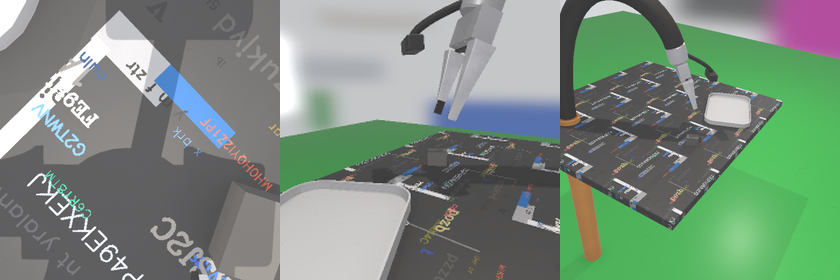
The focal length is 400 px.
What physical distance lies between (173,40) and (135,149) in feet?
0.216

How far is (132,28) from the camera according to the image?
226 millimetres

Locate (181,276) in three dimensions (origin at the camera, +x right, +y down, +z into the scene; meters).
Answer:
(0.025, 0.081, 0.237)

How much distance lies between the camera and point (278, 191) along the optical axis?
0.761 feet

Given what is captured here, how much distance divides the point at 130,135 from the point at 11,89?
73mm

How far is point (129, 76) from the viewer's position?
22.8cm

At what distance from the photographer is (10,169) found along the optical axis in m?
0.234

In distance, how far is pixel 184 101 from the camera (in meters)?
0.229

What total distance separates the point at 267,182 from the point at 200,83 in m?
0.070

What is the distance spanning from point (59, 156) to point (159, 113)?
2.51 inches

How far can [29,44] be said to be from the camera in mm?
228

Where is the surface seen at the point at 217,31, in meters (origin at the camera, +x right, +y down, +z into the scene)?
(0.044, -0.062, 0.225)

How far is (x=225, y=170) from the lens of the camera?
0.759 ft

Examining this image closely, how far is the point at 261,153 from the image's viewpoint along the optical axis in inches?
9.07

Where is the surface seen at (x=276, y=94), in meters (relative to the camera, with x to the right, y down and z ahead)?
(0.078, -0.026, 0.227)

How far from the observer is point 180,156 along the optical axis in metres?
0.231
